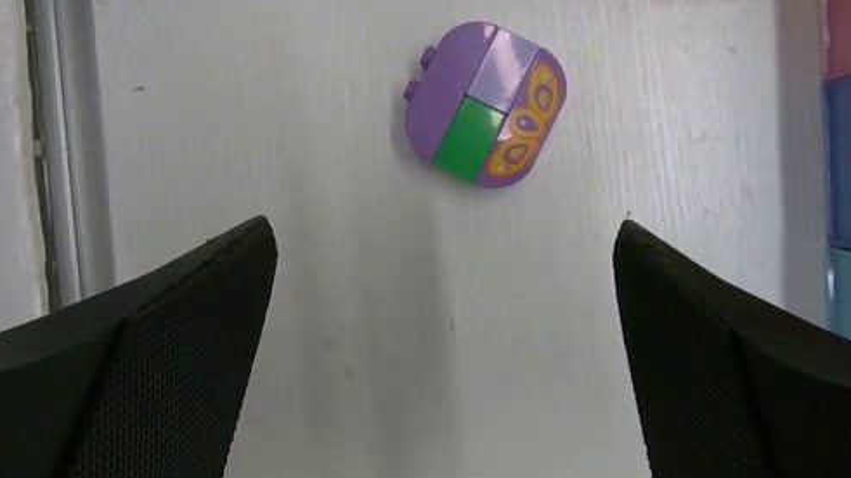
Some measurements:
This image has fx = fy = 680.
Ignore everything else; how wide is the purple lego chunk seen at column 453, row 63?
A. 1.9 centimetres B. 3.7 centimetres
A.
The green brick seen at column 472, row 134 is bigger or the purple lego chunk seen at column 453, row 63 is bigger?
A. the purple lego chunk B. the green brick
A.
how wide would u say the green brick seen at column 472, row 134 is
1.9 centimetres
